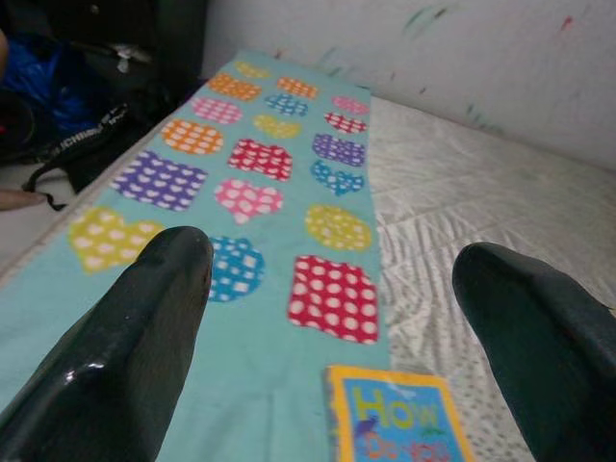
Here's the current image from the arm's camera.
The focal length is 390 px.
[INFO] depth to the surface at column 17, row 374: 0.38 meters
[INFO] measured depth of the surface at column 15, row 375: 0.38 meters
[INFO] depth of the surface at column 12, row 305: 0.44 meters
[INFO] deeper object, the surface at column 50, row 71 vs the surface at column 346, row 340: the surface at column 50, row 71
